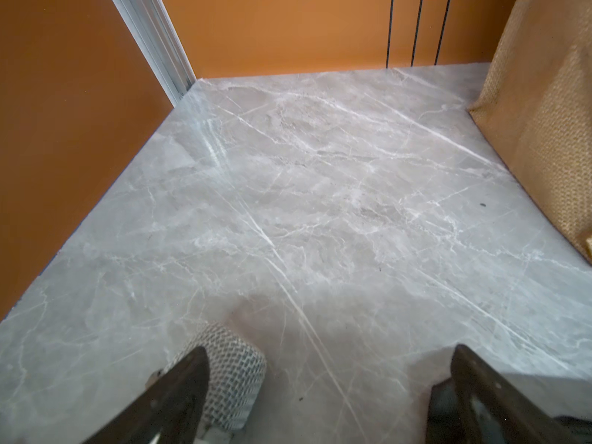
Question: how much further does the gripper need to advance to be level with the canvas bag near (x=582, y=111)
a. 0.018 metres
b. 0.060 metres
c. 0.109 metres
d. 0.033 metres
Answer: c

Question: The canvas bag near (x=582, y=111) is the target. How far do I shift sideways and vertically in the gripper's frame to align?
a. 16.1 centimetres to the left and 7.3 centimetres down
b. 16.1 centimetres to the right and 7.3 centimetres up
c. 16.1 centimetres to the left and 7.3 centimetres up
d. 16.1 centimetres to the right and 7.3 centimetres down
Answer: b

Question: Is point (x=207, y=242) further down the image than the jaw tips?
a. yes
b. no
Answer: b

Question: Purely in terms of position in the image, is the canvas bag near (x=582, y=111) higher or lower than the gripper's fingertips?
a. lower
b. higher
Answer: b

